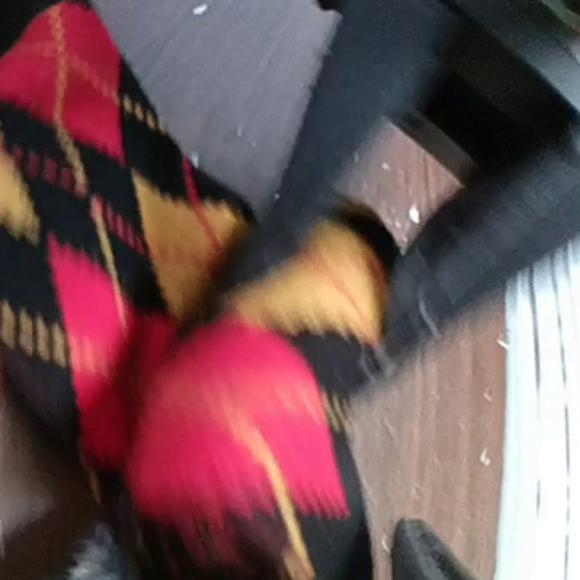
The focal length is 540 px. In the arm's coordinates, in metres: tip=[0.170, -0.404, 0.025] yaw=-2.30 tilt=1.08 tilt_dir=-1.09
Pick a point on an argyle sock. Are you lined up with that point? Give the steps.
Argyle sock: pixel (35, 197)
Where the gripper would land if lowered straight down: (256, 546)
Gap right in the image ≈ -0.052 m
Gap up in the image ≈ 0.062 m
Image right, in the arm's axes = (cos(yaw), sin(yaw)) = (cos(-2.30), sin(-2.30)) = (-0.666, -0.746)
Image up, in the arm's axes = (-sin(yaw), cos(yaw)) = (0.746, -0.666)
Move = gap right * image right + gap up * image up = -0.052 * (-0.666, -0.746) + 0.062 * (0.746, -0.666) = (0.081, -0.003) m
Target = tip + move = (0.170, -0.404) + (0.081, -0.003) = (0.251, -0.407) m
Distance to move = sqrt(0.081^2 + (-0.003)^2) = 0.081 m
Lined up (within 0.02 m)? 0.081 >= 0.02, so no
